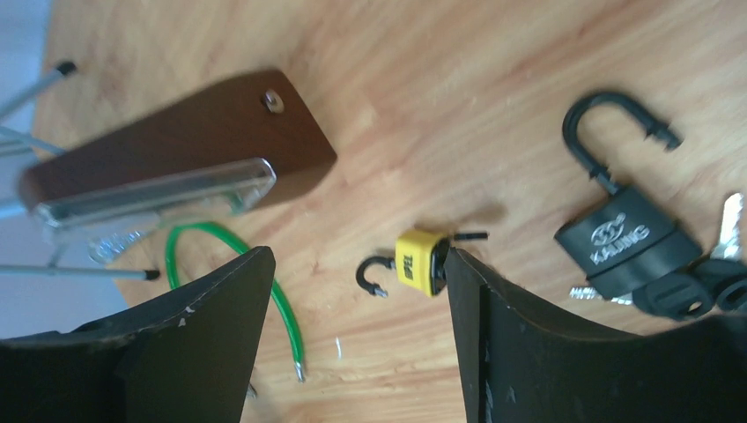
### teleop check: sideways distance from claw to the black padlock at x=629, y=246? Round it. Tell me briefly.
Best guess: 15 centimetres to the right.

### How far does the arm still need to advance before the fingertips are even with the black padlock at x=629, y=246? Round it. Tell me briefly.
It's 3 centimetres.

